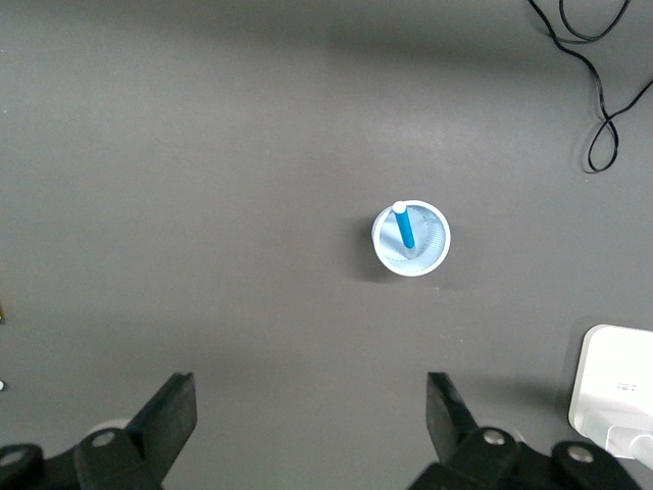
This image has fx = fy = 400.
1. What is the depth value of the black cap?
I can't answer that: there isn't a black cap in the photo.
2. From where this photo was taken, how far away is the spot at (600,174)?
21.6 inches
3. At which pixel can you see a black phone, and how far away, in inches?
I don't see the black phone anywhere in the frame.
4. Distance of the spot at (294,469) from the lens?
23.5 inches
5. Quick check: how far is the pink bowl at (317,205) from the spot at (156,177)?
I can't find the pink bowl in this picture.
